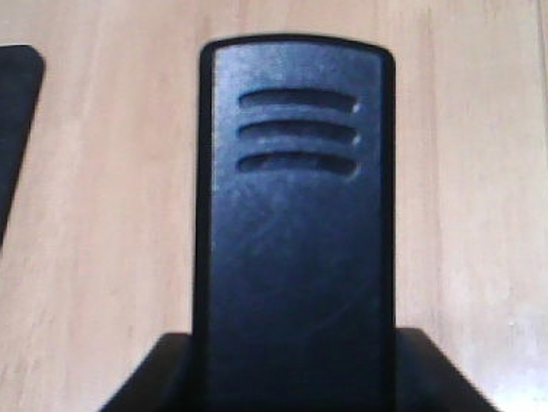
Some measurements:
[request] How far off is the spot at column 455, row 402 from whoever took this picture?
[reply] 8.8 cm.
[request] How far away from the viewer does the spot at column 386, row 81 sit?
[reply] 10.6 cm.
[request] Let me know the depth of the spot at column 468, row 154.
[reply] 30.8 cm.
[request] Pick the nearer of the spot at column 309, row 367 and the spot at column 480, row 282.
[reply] The spot at column 309, row 367.
